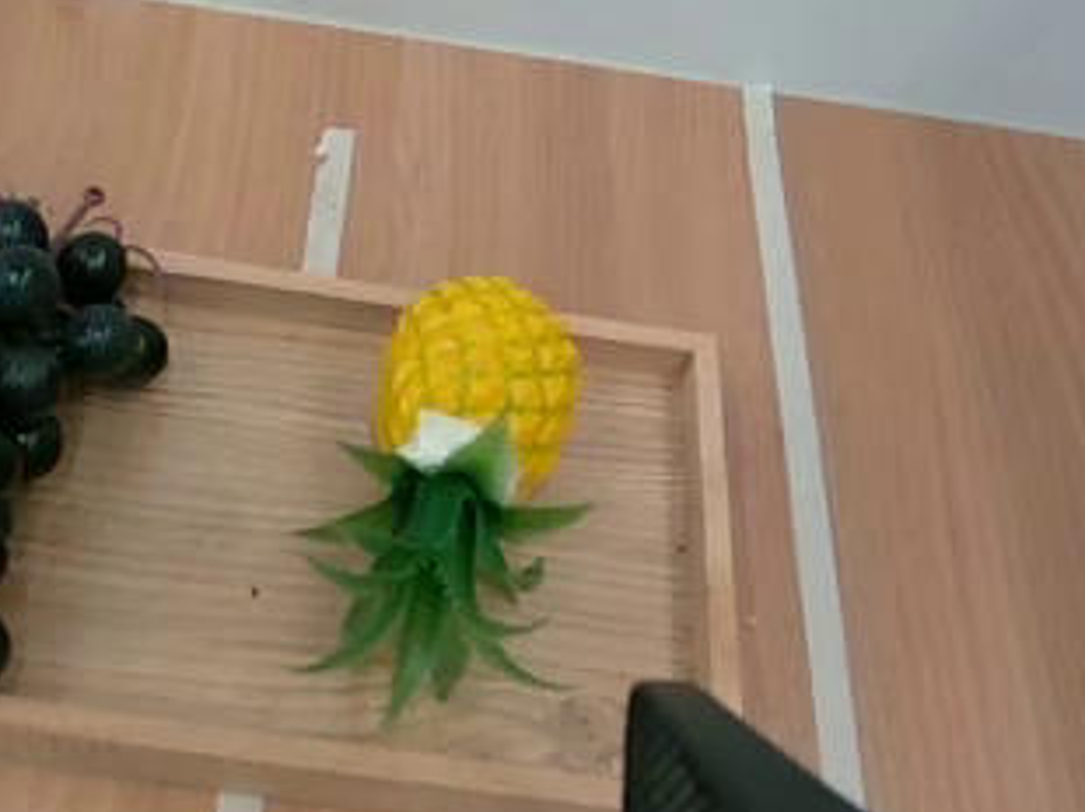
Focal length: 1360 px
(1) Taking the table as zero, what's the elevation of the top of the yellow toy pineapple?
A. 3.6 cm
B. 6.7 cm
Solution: B
